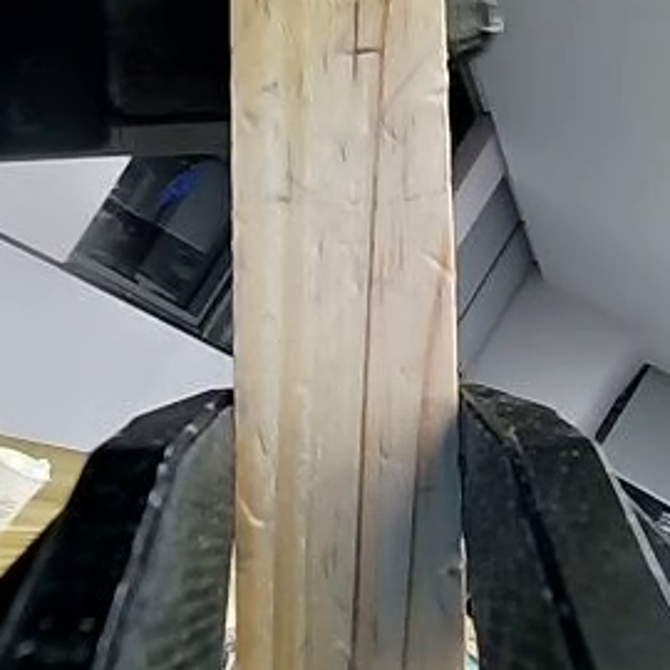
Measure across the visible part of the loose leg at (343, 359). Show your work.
Physical size ~ 2.8 cm
Edge pixels: (236, 361), (455, 358)
Size in the image = sqrt((455 - 236)**2 + (361 - 358)**2) = 219 px
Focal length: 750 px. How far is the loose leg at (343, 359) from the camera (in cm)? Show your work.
Depth = focal length * physical size / size in the image = 750 * 2.8 / 219 = 9.6 cm
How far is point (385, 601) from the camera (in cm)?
9.5
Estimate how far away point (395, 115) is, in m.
0.101
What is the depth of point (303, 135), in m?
0.101
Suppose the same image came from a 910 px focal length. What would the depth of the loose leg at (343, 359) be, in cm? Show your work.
Depth = focal length * physical size / size in the image = 910 * 2.8 / 219 = 11.6 cm
